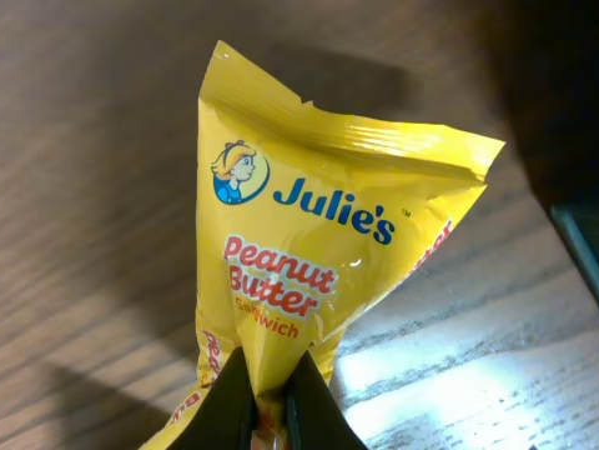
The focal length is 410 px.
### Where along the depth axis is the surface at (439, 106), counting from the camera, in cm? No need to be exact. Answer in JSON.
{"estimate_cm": 11}

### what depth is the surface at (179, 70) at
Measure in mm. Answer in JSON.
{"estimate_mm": 112}

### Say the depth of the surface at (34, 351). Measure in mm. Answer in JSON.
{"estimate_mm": 125}

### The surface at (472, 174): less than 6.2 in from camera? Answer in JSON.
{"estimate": true}

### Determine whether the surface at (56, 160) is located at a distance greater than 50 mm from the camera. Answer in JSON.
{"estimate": true}

